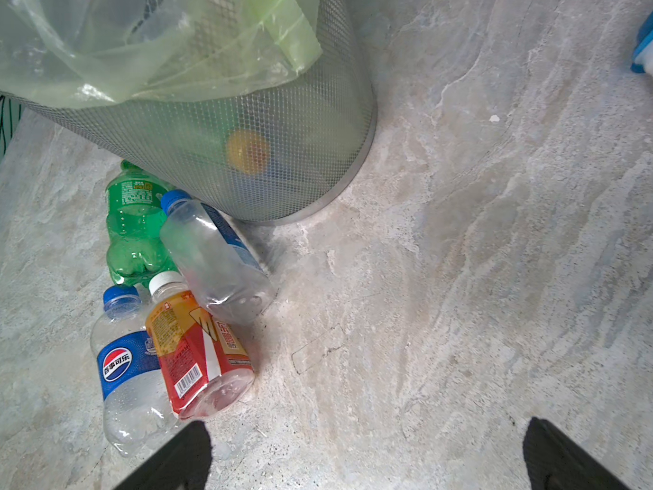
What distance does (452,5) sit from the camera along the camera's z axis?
0.339m

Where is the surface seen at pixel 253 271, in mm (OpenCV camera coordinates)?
(-62, 22, 291)

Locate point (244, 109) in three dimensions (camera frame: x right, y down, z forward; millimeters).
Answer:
(-48, -78, 207)

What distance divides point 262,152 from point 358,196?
108 millimetres

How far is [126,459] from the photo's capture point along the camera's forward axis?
33.4 cm

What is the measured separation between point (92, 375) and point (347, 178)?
1.154ft

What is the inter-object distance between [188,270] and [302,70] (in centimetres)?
19.6

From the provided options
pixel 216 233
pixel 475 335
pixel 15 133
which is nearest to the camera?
pixel 475 335

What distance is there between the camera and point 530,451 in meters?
0.083

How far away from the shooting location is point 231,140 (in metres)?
0.225

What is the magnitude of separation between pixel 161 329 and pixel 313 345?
0.420ft

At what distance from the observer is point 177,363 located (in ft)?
0.885

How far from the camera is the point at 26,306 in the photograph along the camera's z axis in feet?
1.564

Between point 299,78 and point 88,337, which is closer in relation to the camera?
point 299,78

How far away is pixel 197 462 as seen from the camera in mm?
92

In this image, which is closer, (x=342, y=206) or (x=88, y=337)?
(x=342, y=206)

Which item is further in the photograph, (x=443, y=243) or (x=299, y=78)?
(x=443, y=243)

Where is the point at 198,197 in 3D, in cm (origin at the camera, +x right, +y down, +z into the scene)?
(-11.2, -3.9, 30.4)

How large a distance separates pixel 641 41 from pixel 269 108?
0.273 m

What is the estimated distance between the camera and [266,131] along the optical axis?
227 millimetres

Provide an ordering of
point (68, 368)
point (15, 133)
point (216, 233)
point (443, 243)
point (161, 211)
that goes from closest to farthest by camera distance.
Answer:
point (443, 243) → point (216, 233) → point (161, 211) → point (68, 368) → point (15, 133)

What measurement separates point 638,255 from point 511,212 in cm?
8.9

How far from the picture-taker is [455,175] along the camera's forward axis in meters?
0.280
